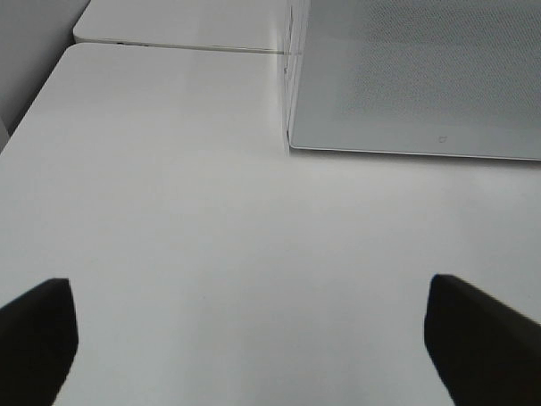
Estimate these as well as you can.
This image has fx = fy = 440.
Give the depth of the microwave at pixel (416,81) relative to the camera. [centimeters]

44.2 cm

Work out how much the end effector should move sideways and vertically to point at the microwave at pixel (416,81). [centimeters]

Right: 16.7 cm; up: 2.1 cm

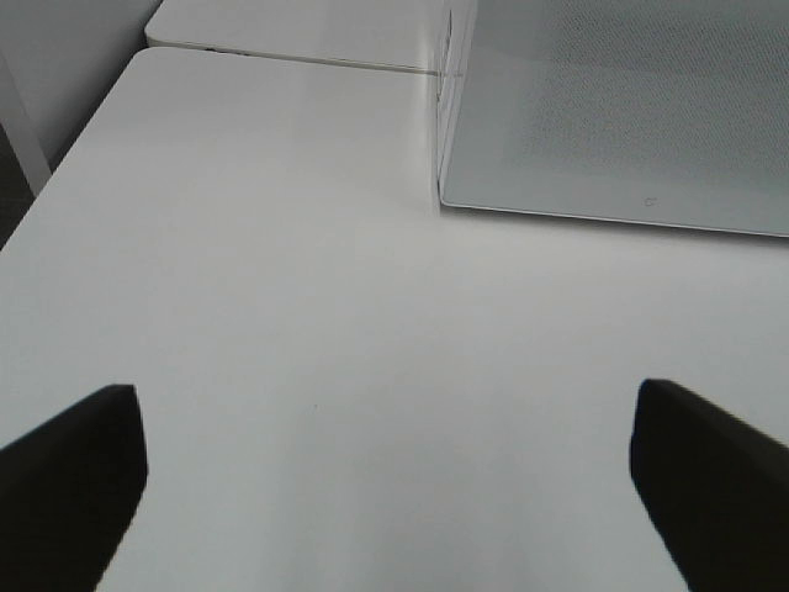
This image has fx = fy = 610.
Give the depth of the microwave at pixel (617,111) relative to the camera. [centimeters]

42.5 cm

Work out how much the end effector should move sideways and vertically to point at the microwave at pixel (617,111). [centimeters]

Right: 16.1 cm; up: 2.4 cm

